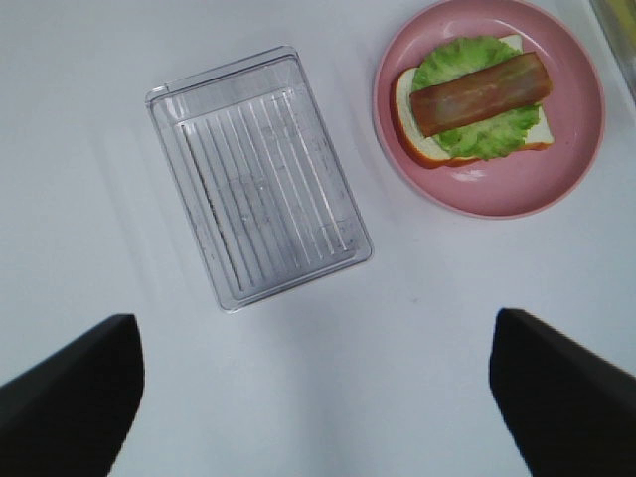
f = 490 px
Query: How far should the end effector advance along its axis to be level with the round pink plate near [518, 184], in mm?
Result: About 332 millimetres.
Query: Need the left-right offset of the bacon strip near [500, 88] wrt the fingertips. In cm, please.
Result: Right: 16.7 centimetres.
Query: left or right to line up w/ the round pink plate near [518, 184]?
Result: Right.
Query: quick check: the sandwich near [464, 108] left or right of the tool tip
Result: Right.
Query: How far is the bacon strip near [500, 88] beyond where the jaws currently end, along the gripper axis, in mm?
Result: About 343 millimetres.
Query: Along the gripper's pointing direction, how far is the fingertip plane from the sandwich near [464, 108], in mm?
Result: About 333 millimetres.
